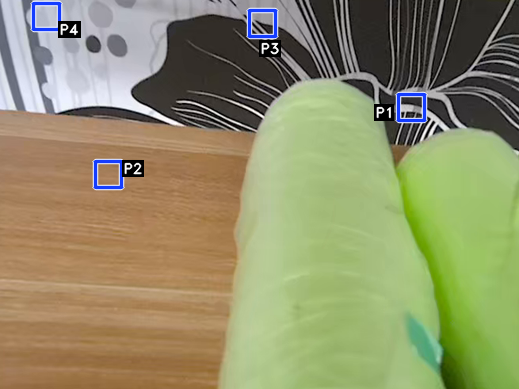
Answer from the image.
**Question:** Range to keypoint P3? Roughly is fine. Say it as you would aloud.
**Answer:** thirteen inches

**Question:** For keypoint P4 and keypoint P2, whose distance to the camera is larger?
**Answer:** keypoint P4

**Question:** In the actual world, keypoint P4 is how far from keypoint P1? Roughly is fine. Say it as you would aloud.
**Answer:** nine inches

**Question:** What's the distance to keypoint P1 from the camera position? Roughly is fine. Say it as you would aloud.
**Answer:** fourteen inches

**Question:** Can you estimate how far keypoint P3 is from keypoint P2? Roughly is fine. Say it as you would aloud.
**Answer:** six inches

